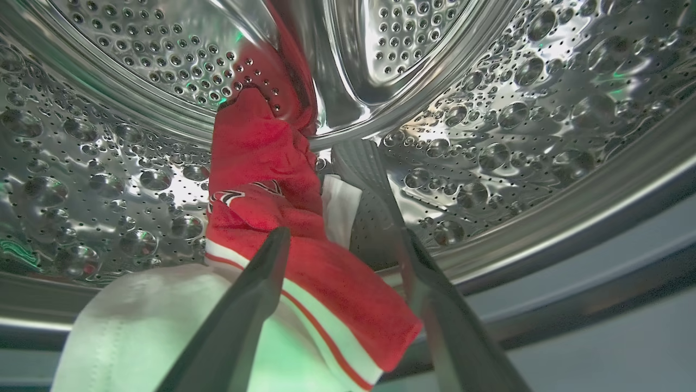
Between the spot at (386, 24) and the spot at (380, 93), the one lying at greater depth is the spot at (380, 93).
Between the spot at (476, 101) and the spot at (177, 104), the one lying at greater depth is the spot at (177, 104).
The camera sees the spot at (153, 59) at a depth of 0.266 m.
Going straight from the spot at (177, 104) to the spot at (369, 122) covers 0.226 m.
